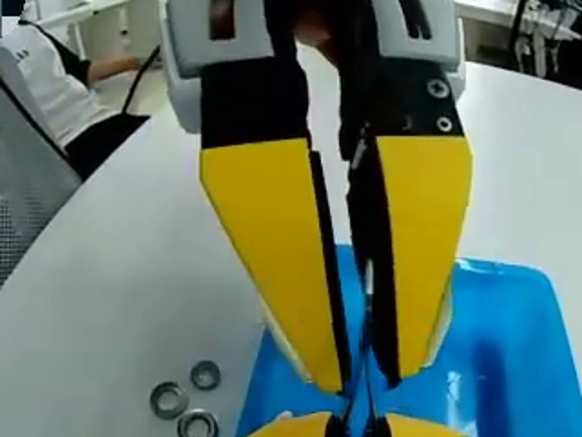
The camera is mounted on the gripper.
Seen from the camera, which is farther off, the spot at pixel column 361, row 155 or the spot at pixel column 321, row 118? The spot at pixel column 321, row 118
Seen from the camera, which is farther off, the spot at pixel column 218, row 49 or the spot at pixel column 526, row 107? The spot at pixel column 526, row 107
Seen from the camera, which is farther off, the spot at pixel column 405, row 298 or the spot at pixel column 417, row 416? The spot at pixel column 417, row 416
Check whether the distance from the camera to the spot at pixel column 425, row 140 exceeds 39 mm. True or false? True
